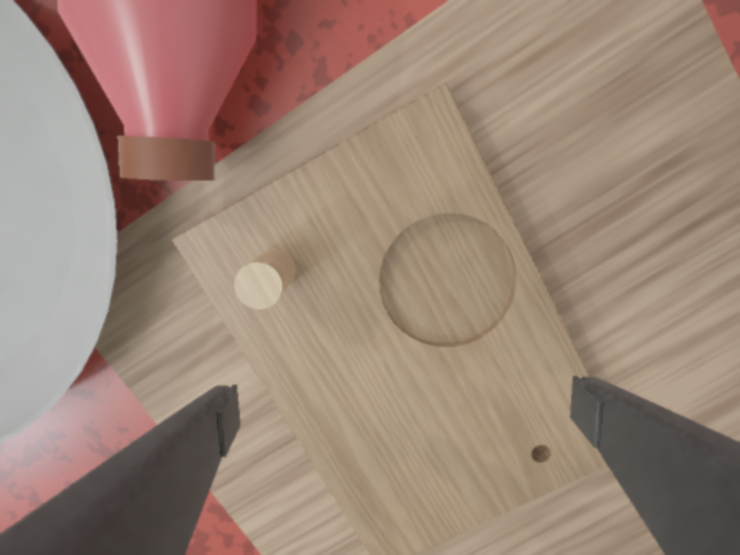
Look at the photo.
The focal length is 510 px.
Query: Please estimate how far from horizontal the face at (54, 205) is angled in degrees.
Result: 0
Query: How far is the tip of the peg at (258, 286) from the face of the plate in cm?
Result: 2.9
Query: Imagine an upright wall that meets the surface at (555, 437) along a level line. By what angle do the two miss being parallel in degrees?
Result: 90
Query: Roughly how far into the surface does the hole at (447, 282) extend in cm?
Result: 0.5
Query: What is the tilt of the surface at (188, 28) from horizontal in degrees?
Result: 44
